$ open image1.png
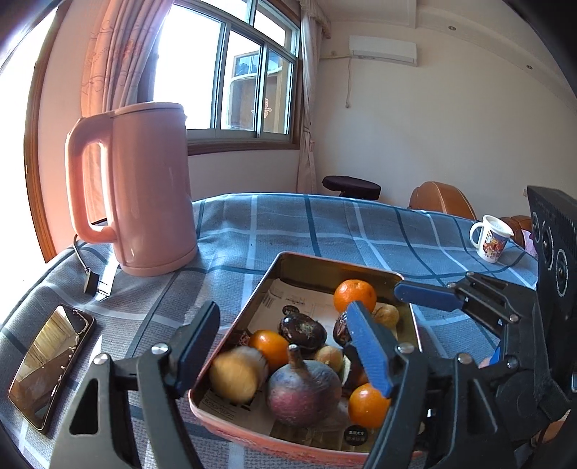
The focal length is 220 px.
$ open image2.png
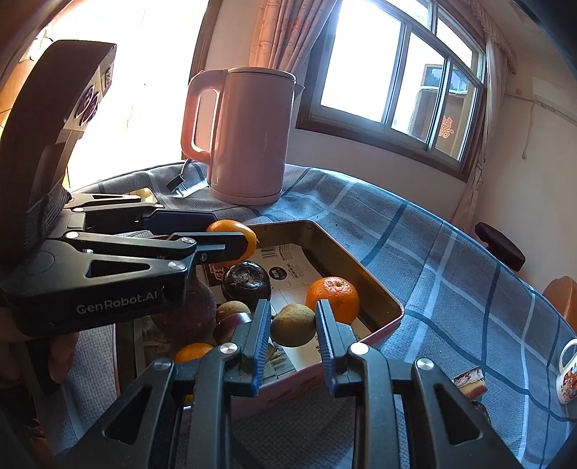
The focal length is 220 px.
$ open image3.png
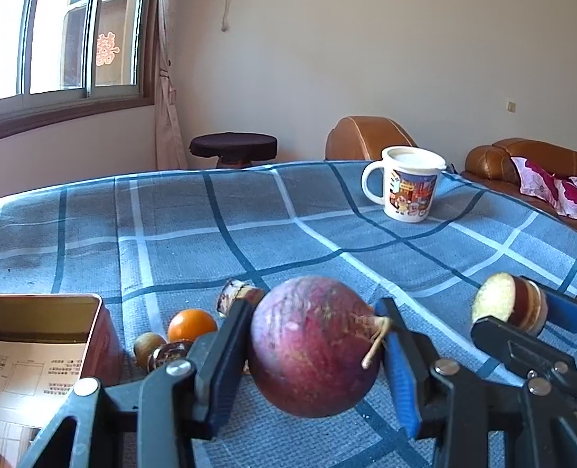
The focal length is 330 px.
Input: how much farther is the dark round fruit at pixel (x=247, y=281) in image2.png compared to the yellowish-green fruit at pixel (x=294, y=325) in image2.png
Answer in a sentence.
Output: Seen from the camera, the dark round fruit at pixel (x=247, y=281) in image2.png lies further off than the yellowish-green fruit at pixel (x=294, y=325) in image2.png by about 2.4 in.
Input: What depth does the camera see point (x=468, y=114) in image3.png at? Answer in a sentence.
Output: The scene depth at point (x=468, y=114) in image3.png is 90.2 in.
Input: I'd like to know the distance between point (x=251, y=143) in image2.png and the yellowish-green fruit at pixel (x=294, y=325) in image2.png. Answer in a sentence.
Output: Measured point to point, point (x=251, y=143) in image2.png and the yellowish-green fruit at pixel (x=294, y=325) in image2.png are 11.6 in apart.
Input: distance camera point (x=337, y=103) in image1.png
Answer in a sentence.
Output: In camera coordinates, point (x=337, y=103) in image1.png has a depth of 84.4 in.
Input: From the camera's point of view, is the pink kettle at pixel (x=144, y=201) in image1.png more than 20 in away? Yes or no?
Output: No
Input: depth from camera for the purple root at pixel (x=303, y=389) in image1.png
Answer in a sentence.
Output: The depth of the purple root at pixel (x=303, y=389) in image1.png is 4.4 in.
